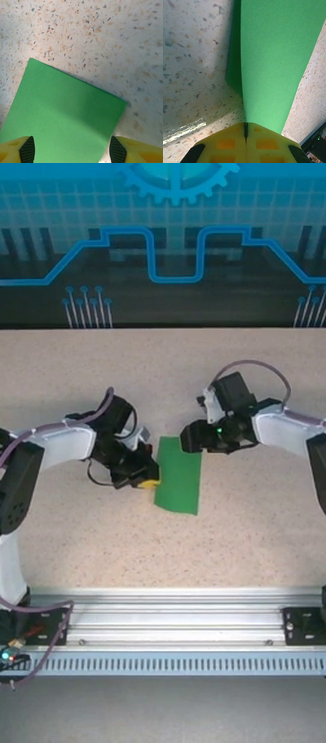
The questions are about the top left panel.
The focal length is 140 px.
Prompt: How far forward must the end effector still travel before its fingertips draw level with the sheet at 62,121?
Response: Roughly 3.4 cm ahead of the tips.

